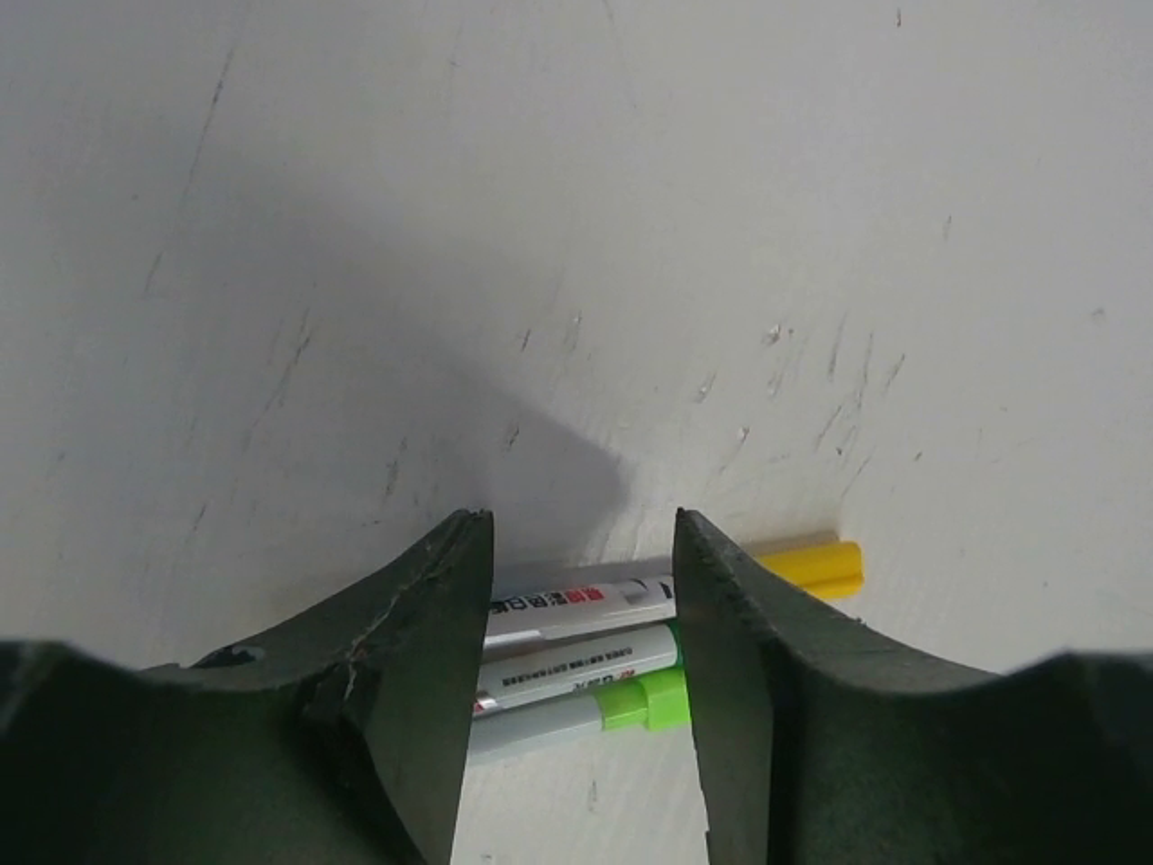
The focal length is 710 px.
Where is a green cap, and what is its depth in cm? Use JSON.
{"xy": [654, 698], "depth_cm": 16.8}
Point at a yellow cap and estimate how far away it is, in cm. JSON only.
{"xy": [826, 568], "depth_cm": 17.9}
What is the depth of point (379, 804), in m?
0.074
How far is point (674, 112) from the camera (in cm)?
15.3
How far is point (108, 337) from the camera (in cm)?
12.3
